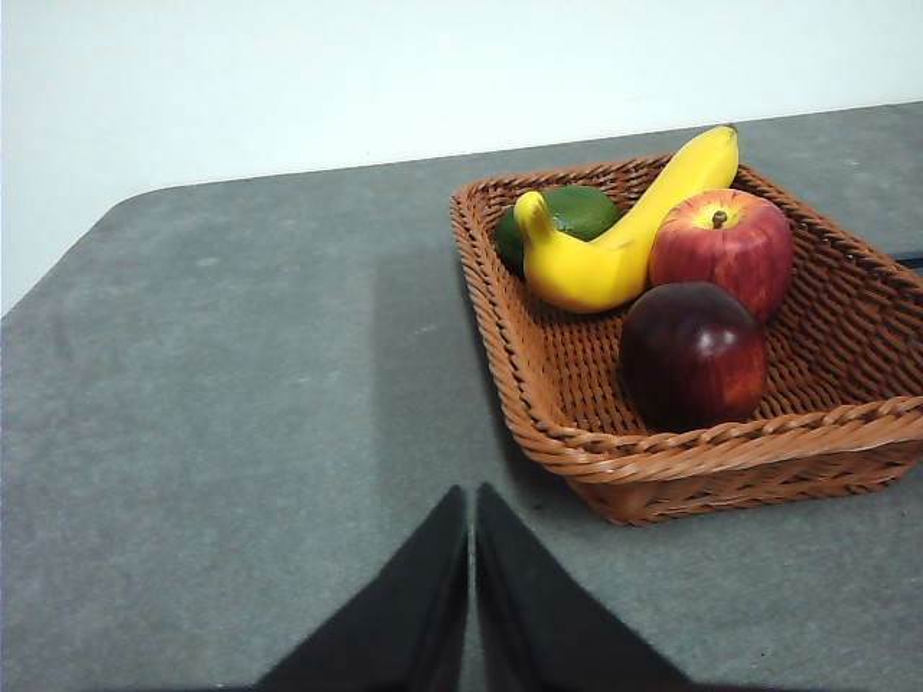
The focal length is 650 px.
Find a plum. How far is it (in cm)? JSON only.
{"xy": [692, 356], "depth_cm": 26.2}
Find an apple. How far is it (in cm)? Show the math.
Position in the image: (721, 250)
Edge pixels: (661, 225), (791, 269)
Size in the image = √((791 - 661)² + (269 - 225)²) = 137 px
Actual size ≈ 6.6 cm
Distance from the camera = focal length × actual size / size in the image = 650 × 6.6 / 137 = 31.3 cm
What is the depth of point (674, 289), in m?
0.289
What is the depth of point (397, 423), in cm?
33.0
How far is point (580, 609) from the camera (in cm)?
8.0
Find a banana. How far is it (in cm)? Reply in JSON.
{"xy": [628, 232], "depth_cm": 37.6}
